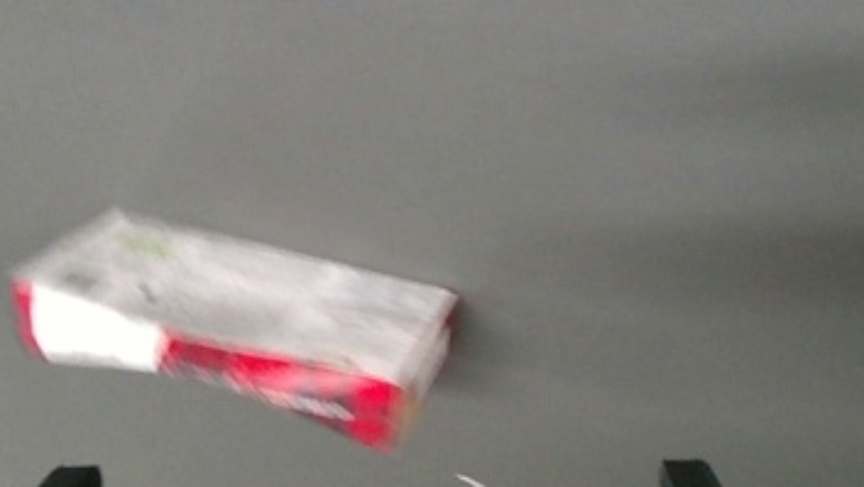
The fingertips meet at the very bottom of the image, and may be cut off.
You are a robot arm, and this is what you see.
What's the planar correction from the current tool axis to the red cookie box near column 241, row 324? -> left by 8.9 centimetres and down by 7.9 centimetres
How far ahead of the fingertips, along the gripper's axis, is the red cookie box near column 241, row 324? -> 30.9 centimetres
